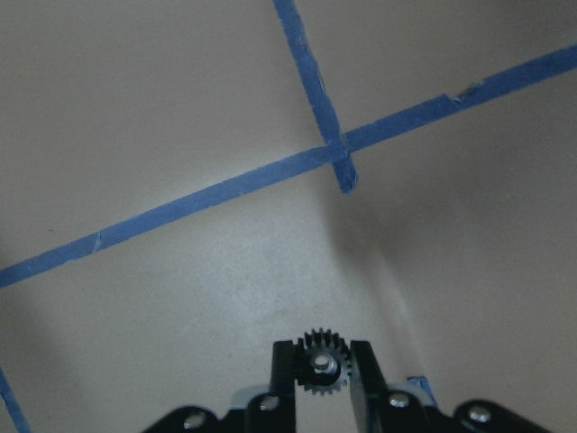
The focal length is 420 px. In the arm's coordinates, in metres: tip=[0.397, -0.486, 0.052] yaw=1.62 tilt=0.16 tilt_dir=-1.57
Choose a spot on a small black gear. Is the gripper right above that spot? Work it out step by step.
Small black gear: at (323, 354)
Where the gripper would land: (321, 367)
Error right in the picture ≈ 0.001 m
Error up in the picture ≈ 0.009 m
Picture right, in the arm's axes = (cos(yaw), sin(yaw)) = (cos(1.62), sin(1.62)) = (-0.049, 0.999)
Picture up, in the arm's axes = (-sin(yaw), cos(yaw)) = (-0.999, -0.049)
Move = error right * picture right + error up * picture up = 0.001 * (-0.049, 0.999) + 0.009 * (-0.999, -0.049) = (-0.009, 0.001) m
Goal = tip + move = (0.397, -0.486) + (-0.009, 0.001) = (0.388, -0.485) m
Length of the move = sqrt((-0.009)^2 + 0.001^2) = 0.009 m
Lined up (within 0.02 m)? 0.009 < 0.02, so yes
